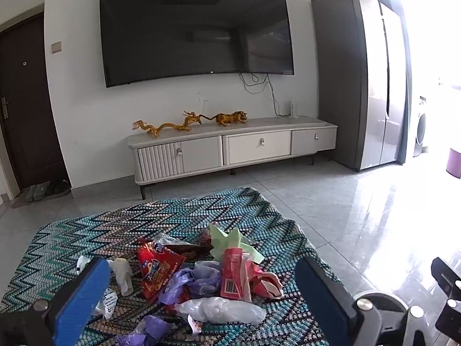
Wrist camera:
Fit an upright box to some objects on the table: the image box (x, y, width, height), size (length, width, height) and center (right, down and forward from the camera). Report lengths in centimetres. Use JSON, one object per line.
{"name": "white crumpled plastic", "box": [175, 297, 91, 28], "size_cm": [10.1, 2.8, 4.5], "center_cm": [-0.6, 16.5, 22.4]}

